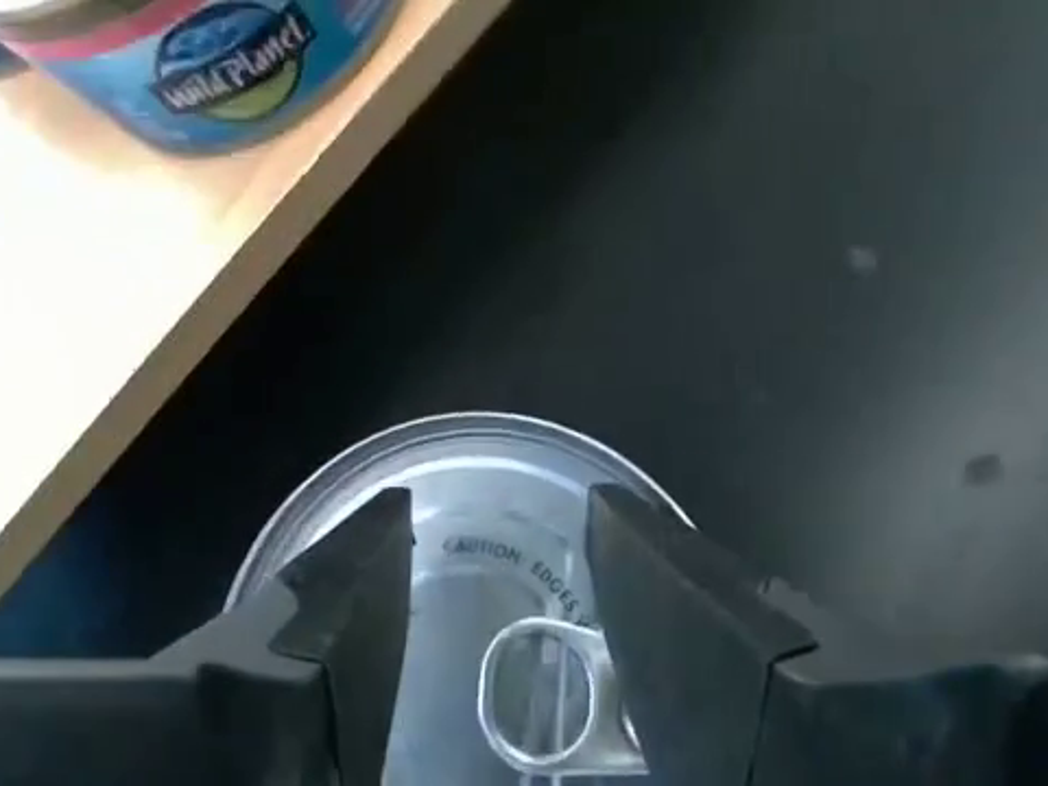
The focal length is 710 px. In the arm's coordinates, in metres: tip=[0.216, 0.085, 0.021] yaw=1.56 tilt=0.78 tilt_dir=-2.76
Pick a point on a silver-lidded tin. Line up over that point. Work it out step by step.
Silver-lidded tin: pixel (485, 463)
Spot straight below the gripper: (543, 543)
Gap right in the picture ≈ -0.009 m
Gap up in the picture ≈ 0.016 m
Picture right, in the arm's axes = (cos(yaw), sin(yaw)) = (cos(1.56), sin(1.56)) = (0.011, 1.000)
Picture up, in the arm's axes = (-sin(yaw), cos(yaw)) = (-1.000, 0.011)
Move = gap right × picture right + gap up × picture up = -0.009 × (0.011, 1.000) + 0.016 × (-1.000, 0.011) = (-0.016, -0.009) m
Goal = tip + move = (0.216, 0.085) + (-0.016, -0.009) = (0.200, 0.076) m
Distance to move = √((-0.016)² + (-0.009)²) = 0.018 m
Lined up to begin with (within 0.02 m)? 0.018 < 0.02, so yes
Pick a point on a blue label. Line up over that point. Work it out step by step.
Blue label: pixel (215, 55)
Spot straight below the gripper: (543, 543)
Gap right in the picture ≈ -0.043 m
Gap up in the picture ≈ 0.081 m
Picture right, in the arm's axes = (cos(yaw), sin(yaw)) = (cos(1.56), sin(1.56)) = (0.011, 1.000)
Picture up, in the arm's axes = (-sin(yaw), cos(yaw)) = (-1.000, 0.011)
Move = gap right × picture right + gap up × picture up = -0.043 × (0.011, 1.000) + 0.081 × (-1.000, 0.011) = (-0.081, -0.042) m
Goal = tip + move = (0.216, 0.085) + (-0.081, -0.042) = (0.135, 0.043) m
Distance to move = √((-0.081)² + (-0.042)²) = 0.091 m
Lined up to begin with (within 0.02 m)? 0.091 ≥ 0.02, so no
